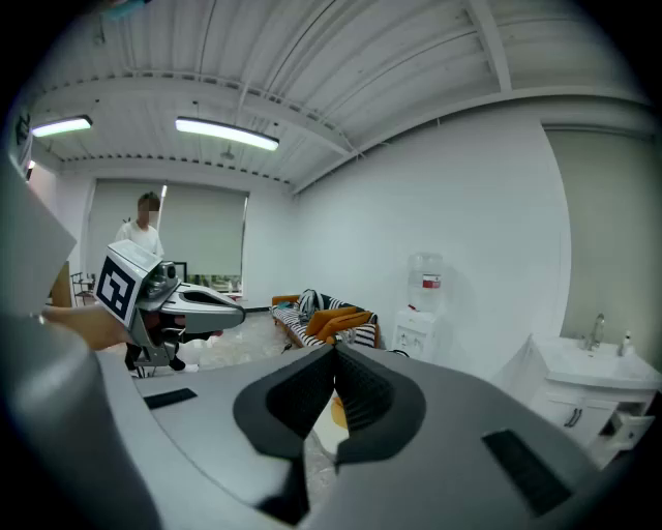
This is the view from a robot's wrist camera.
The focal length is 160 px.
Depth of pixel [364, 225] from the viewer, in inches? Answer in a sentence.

Pixel [364, 225] is at a depth of 74.6 in.

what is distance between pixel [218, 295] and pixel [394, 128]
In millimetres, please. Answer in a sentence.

The distance from pixel [218, 295] to pixel [394, 128] is 2080 mm.

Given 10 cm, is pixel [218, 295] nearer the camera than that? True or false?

false

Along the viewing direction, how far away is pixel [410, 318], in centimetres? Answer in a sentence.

The z-distance from the camera to pixel [410, 318] is 108.1 cm.

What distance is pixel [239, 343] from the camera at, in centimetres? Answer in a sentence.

The camera is separated from pixel [239, 343] by 192.0 cm.

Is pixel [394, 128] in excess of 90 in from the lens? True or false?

false

